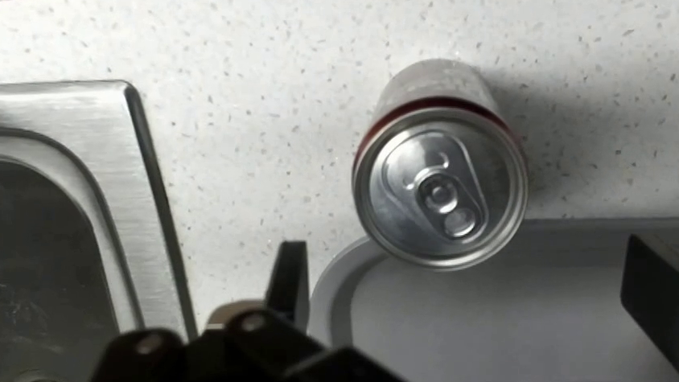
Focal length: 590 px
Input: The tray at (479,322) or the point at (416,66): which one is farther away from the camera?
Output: tray at (479,322)
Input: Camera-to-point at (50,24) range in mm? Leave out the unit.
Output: 293
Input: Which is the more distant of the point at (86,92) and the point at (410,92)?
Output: point at (86,92)
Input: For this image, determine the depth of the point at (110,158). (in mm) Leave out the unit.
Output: 307
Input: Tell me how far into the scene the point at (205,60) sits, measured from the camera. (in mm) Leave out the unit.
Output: 288
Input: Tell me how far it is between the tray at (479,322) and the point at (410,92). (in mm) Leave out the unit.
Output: 160
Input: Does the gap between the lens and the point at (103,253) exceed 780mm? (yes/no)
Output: no
